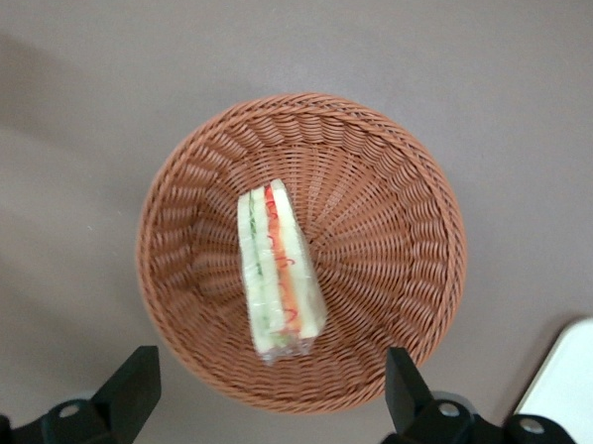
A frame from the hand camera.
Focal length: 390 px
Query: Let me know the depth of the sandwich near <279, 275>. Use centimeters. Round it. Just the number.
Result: 30
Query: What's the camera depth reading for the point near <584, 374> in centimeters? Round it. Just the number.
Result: 39
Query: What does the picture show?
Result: A wrapped sandwich lies in a round reddish-brown wicker basket on a grey surface, with black gripper fingers at the bottom edge.
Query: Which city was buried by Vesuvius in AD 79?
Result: Pompeii was buried by the eruption of Vesuvius in AD 79.
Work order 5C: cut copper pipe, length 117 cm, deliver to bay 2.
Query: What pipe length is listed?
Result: The listed pipe length is 117 cm.
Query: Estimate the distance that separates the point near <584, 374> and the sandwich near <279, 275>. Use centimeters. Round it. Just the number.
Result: 35
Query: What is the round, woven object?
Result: A wicker basket.
